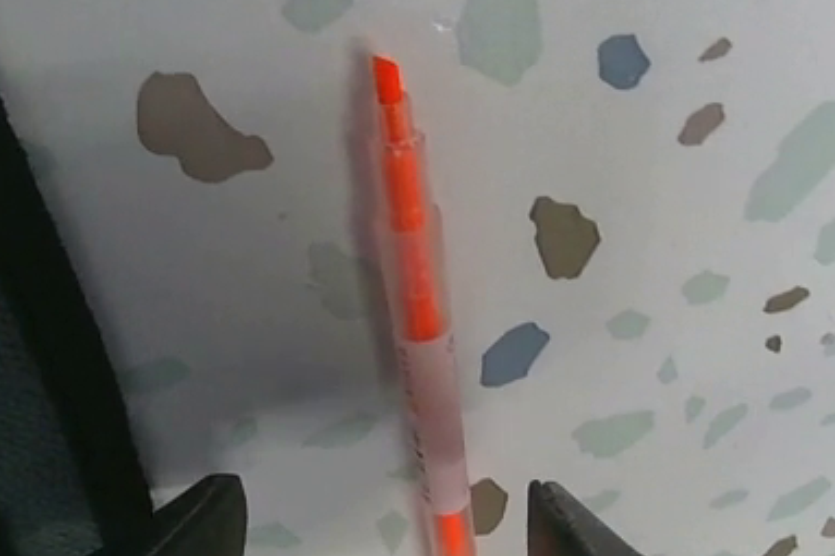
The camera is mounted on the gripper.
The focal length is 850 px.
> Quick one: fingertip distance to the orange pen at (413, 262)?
Close to 42 millimeters.
